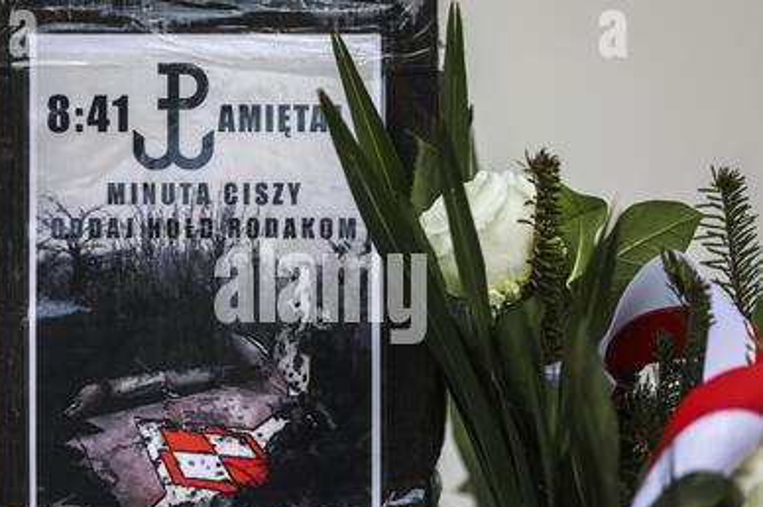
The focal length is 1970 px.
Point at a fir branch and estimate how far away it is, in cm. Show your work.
Location: (549, 248)
Endpoints: (543, 150), (553, 360)
Apparent size = √((553 − 543)² + (360 − 150)²) = 210 px
Actual size ≈ 11.4 cm
Distance from the camera = focal length × actual size ÷ apparent size = 1970 × 11.4 ÷ 210 = 106.9 cm
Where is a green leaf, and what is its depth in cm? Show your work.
Location: (368, 122)
Endpoints: (333, 36), (404, 195)
Apparent size = √((404 − 333)² + (195 − 36)²) = 174 px
Actual size ≈ 9.6 cm
Distance from the camera = focal length × actual size ÷ apparent size = 1970 × 9.6 ÷ 174 = 108.7 cm
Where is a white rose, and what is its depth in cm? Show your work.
Location: (492, 232)
Endpoints: (490, 303), (498, 173)
Apparent size = √((498 − 490)² + (303 − 173)²) = 130 px
Actual size ≈ 7.0 cm
Distance from the camera = focal length × actual size ÷ apparent size = 1970 × 7.0 ÷ 130 = 106.1 cm
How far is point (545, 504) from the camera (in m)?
1.037
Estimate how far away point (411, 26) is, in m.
1.152
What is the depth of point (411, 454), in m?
1.164
